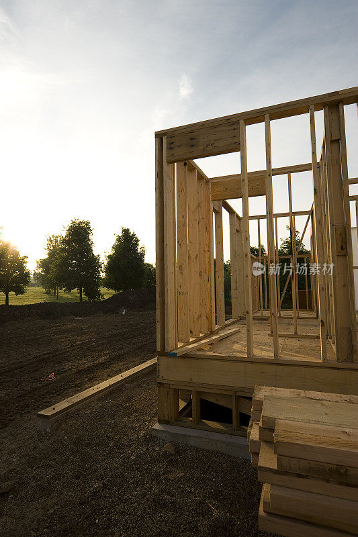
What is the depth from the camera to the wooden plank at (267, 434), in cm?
209.0
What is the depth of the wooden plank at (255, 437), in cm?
221.5
